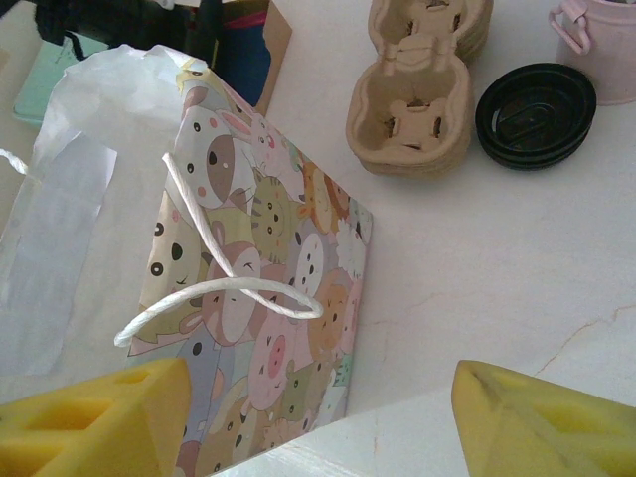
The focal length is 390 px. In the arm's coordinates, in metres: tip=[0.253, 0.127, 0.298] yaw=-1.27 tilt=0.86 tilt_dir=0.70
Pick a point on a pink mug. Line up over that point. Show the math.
Pink mug: pixel (606, 40)
Going straight down, the gripper lands at: (456, 367)
Gap right in the picture ≈ 0.137 m
Gap up in the picture ≈ 0.228 m
Picture right, in the arm's axes = (cos(yaw), sin(yaw)) = (cos(-1.27), sin(-1.27)) = (0.296, -0.955)
Picture up, in the arm's axes = (-sin(yaw), cos(yaw)) = (0.955, 0.296)
Move = gap right × picture right + gap up × picture up = 0.137 × (0.296, -0.955) + 0.228 × (0.955, 0.296) = (0.258, -0.063) m
Goal = tip + move = (0.253, 0.127) + (0.258, -0.063) = (0.511, 0.064) m
Length of the move = √(0.258² + (-0.063)²) = 0.266 m
Lined up to begin with (within 0.02 m)? 0.266 ≥ 0.02, so no
